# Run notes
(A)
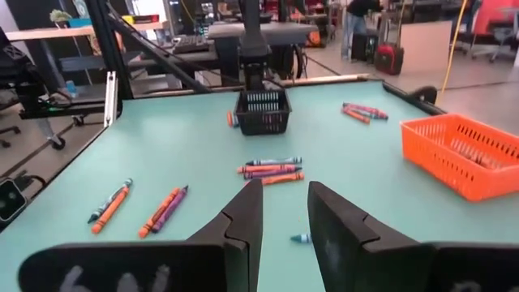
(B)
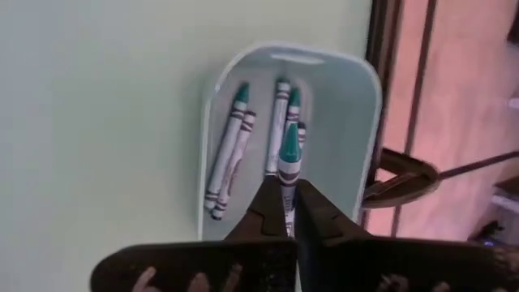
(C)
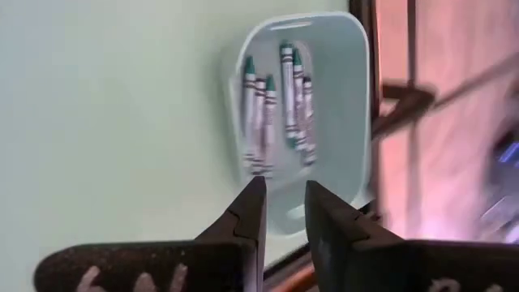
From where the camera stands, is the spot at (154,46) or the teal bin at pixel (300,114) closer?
The spot at (154,46).
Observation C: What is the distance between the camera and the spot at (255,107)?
Around 22 cm.
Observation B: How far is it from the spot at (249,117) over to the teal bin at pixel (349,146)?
They're about 8 cm apart.
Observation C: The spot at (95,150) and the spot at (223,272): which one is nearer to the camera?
Should be the spot at (223,272).
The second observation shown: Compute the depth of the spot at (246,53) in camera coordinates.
Its depth is about 16 cm.
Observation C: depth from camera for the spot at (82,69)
Approximately 14 cm.
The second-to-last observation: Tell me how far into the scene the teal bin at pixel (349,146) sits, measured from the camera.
20 cm, roughly.
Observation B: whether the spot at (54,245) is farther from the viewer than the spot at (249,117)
No.
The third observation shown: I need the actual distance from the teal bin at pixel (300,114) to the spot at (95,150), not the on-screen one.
Around 17 cm, point to point.
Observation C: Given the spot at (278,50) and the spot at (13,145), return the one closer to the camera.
The spot at (13,145) is closest.
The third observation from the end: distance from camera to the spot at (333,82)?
It's about 81 cm away.
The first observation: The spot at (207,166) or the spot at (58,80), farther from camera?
Probably the spot at (58,80).
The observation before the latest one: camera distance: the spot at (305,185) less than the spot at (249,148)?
Yes.
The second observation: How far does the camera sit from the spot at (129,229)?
The camera is 15 cm from the spot at (129,229).
